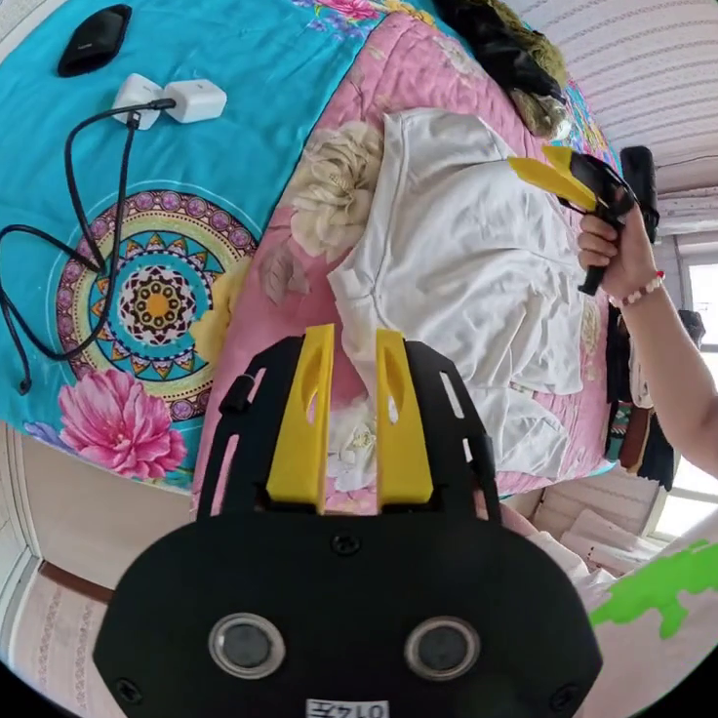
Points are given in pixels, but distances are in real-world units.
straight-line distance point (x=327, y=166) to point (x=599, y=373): 949 mm.
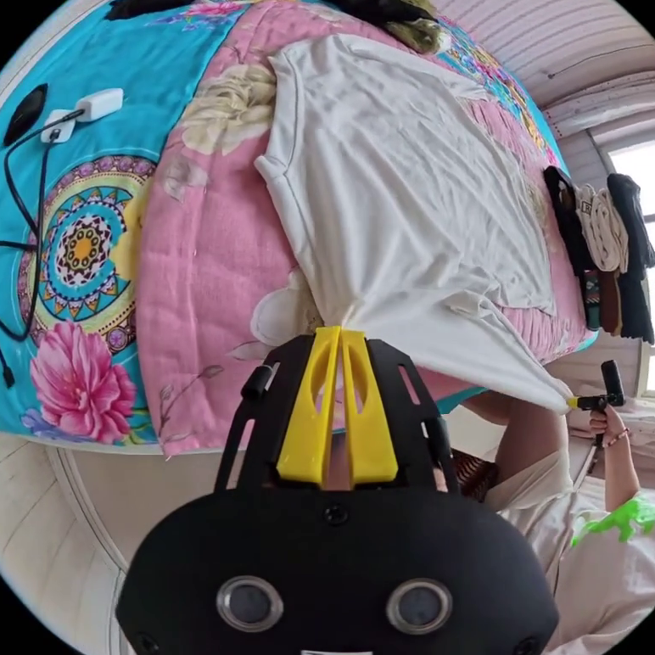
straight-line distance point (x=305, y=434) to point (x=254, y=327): 132 mm.
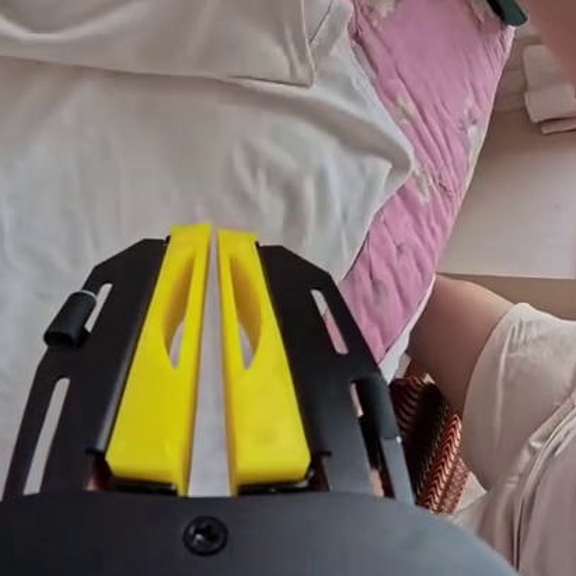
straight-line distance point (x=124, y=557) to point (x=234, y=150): 260 mm.
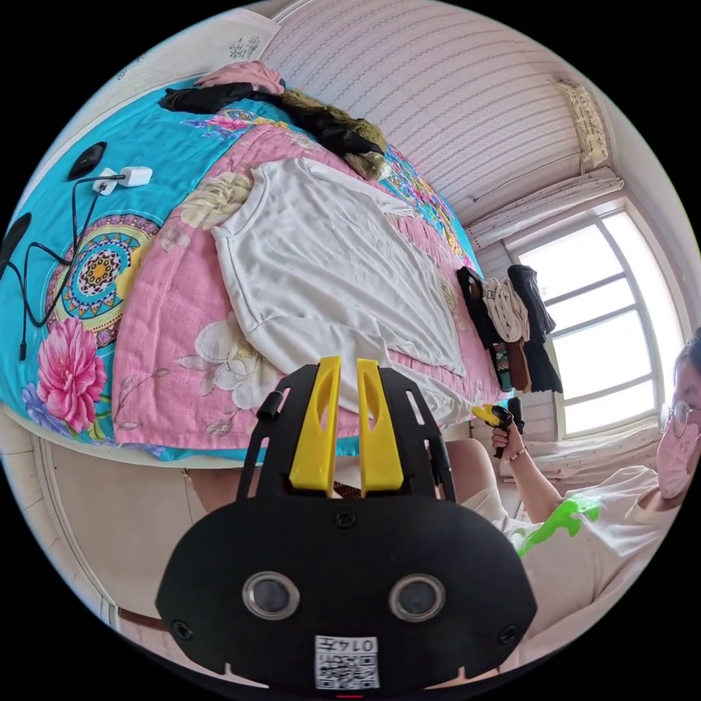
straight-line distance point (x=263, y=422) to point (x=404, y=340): 370 mm.
